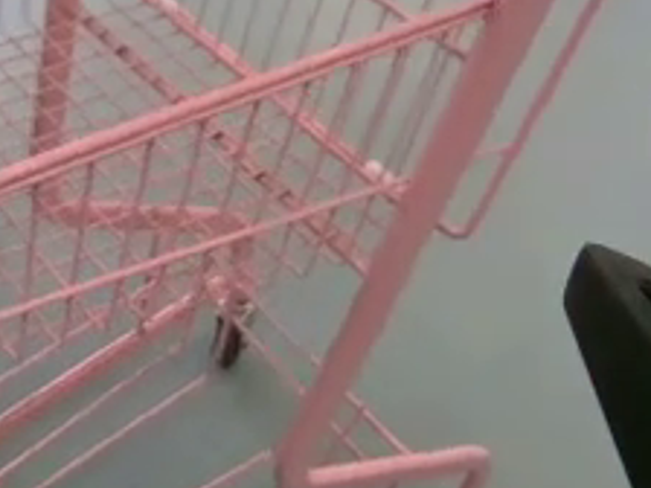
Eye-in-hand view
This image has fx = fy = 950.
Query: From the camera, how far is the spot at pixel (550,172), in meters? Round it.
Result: Roughly 1.64 m.
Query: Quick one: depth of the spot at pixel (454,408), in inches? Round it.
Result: Roughly 51 in.
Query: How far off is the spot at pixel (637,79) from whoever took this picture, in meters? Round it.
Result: Roughly 1.86 m.
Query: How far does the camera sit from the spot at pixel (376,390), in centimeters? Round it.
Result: Roughly 128 cm.
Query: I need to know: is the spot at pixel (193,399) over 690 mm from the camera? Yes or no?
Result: Yes.
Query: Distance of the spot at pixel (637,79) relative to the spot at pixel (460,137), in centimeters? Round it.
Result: Roughly 142 cm.
